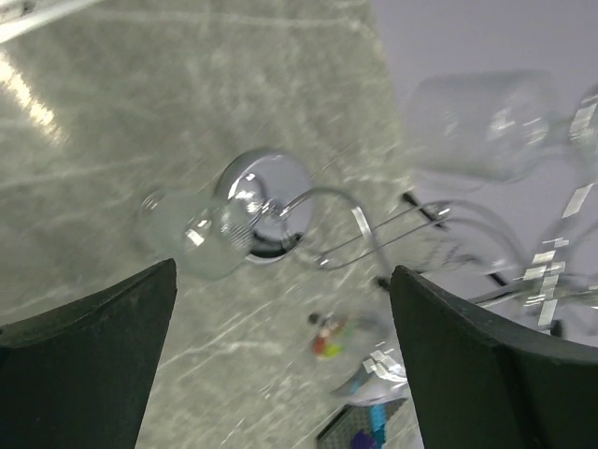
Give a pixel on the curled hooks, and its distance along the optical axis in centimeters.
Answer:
[364, 225], 62.0 centimeters

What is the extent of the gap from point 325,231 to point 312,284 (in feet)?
0.276

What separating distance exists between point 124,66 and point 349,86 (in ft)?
1.022

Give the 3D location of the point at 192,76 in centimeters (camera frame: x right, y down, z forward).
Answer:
(-10.7, -15.4, 37.2)

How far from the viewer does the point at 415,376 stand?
11.6cm

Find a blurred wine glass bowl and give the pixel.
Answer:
(481, 123)

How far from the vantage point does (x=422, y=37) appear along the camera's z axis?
0.516 meters

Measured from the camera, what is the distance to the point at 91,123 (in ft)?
1.052

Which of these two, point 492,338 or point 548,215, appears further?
point 548,215

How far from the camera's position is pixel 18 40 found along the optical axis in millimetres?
278

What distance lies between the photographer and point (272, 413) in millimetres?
561

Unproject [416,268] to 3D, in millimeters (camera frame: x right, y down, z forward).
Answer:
(250, 89, 772)

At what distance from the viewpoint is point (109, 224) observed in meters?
0.349

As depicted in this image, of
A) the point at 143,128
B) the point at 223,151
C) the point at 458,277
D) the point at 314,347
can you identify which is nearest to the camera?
the point at 143,128

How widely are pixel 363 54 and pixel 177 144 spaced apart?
1.036ft

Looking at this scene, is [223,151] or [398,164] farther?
[398,164]

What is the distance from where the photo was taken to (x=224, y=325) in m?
0.465

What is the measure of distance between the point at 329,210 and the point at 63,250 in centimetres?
34.7

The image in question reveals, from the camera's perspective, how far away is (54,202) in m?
0.315
